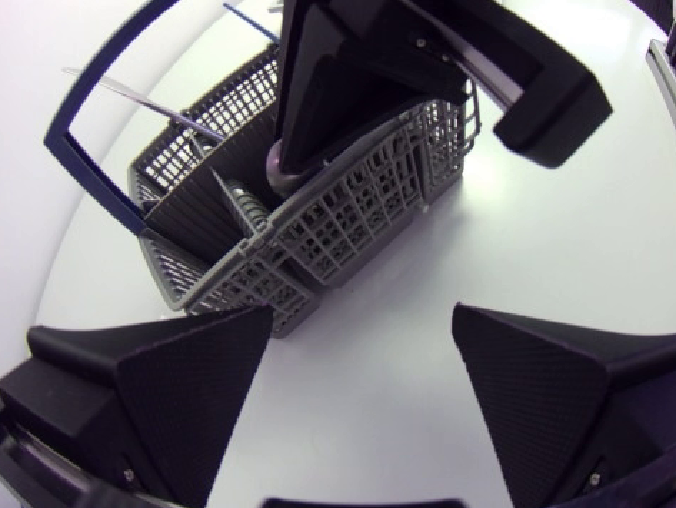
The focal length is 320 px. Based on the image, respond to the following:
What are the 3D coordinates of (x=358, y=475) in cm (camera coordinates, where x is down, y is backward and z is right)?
(16.0, -19.4, 1.1)

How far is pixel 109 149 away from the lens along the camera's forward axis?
1.616 feet

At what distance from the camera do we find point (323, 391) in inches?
8.90

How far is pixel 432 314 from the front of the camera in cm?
22.5

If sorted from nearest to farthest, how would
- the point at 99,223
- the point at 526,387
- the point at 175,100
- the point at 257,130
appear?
the point at 526,387
the point at 257,130
the point at 99,223
the point at 175,100

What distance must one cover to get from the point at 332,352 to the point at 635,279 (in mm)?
252

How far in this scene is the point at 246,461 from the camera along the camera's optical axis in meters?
0.219

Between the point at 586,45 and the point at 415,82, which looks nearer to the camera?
the point at 415,82

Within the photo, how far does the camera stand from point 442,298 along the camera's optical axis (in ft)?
0.743

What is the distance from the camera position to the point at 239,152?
19.0cm

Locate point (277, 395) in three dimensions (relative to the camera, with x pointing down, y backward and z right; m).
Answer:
(0.111, -0.235, -0.048)

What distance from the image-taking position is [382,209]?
200 millimetres

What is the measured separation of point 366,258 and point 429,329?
0.070 metres

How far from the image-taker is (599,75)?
0.824 ft

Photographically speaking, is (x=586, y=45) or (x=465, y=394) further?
(x=586, y=45)

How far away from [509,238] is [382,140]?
0.142 meters

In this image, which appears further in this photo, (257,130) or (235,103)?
(235,103)

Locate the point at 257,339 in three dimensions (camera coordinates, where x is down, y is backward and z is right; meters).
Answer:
(0.028, -0.100, -0.026)

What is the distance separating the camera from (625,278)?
0.181 meters

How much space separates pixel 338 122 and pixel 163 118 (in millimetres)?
487

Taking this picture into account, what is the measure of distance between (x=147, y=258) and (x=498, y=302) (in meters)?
0.232

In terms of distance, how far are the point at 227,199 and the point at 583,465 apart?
202 millimetres

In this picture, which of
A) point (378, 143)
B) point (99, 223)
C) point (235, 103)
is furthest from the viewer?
point (99, 223)
